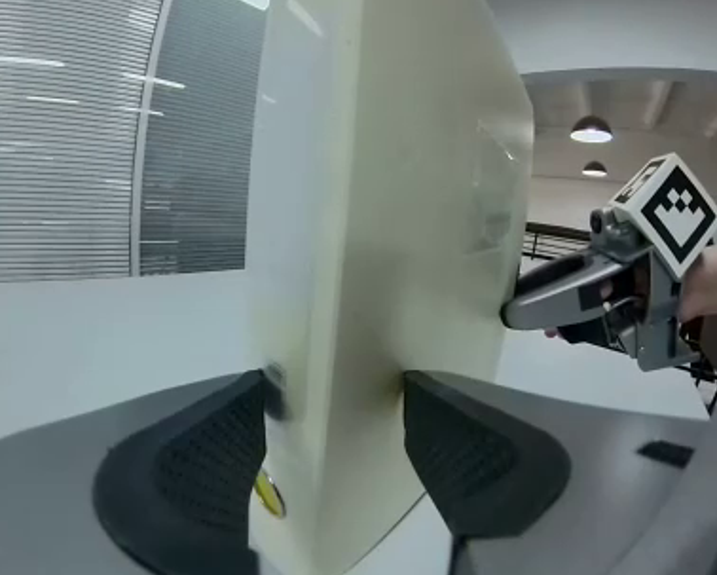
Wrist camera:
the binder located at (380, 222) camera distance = 8.2 centimeters.
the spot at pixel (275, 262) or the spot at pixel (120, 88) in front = The spot at pixel (275, 262).
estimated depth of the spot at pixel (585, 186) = 399.7 centimeters.
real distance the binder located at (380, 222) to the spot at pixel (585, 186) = 571.4 centimeters.
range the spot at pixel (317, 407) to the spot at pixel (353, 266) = 4.5 centimeters.
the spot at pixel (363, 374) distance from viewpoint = 9.4 centimeters.
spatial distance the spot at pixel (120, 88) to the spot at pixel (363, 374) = 106.7 centimeters.
